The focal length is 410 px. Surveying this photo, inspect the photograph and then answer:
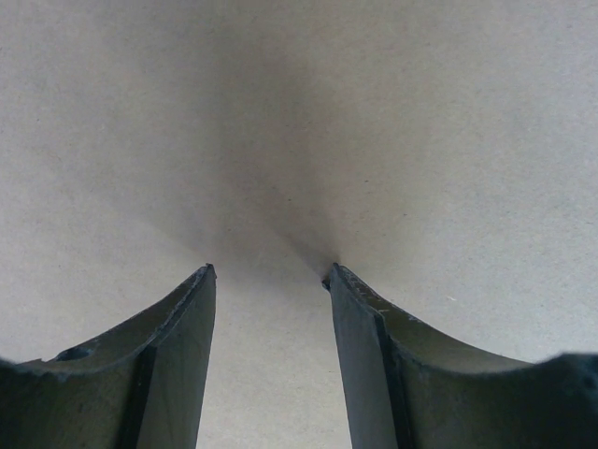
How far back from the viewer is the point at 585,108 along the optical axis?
11.8 cm

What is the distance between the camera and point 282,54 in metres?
0.121

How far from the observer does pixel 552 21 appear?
0.361 feet

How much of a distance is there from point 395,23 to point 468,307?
0.101 metres

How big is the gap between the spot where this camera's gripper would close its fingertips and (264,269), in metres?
0.009

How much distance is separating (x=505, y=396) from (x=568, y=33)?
108mm

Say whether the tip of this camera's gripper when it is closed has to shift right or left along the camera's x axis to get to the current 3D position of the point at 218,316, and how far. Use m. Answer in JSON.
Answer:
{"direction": "left", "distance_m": 0.025}

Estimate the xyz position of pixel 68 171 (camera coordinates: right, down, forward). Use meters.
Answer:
(-0.088, -0.020, 0.149)

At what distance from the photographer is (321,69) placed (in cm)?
12.2

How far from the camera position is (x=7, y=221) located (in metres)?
0.165

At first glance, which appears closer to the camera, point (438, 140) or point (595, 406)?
point (595, 406)

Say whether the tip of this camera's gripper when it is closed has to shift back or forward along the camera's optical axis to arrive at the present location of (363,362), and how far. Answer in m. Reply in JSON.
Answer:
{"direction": "back", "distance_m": 0.052}

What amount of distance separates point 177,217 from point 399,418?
110 mm

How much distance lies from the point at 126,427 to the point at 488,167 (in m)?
0.120

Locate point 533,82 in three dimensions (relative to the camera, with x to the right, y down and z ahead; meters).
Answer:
(0.066, -0.040, 0.117)

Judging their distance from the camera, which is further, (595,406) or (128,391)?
(128,391)

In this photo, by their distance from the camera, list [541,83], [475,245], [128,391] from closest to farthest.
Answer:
[128,391] < [541,83] < [475,245]

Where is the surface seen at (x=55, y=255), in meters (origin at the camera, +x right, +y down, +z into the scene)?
(-0.106, 0.014, 0.169)

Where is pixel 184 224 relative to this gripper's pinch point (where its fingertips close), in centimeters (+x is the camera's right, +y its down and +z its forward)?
(-3.4, -1.9, 0.3)

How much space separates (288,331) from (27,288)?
0.123 m

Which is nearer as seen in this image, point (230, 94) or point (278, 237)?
point (230, 94)

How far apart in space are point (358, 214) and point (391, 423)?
78 mm

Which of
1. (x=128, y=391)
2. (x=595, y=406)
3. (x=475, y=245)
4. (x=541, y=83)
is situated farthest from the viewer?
(x=475, y=245)

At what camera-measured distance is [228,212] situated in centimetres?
14.7

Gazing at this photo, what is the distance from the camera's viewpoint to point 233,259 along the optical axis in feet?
0.514

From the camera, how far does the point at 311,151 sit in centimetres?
13.3

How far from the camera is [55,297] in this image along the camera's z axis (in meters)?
0.181
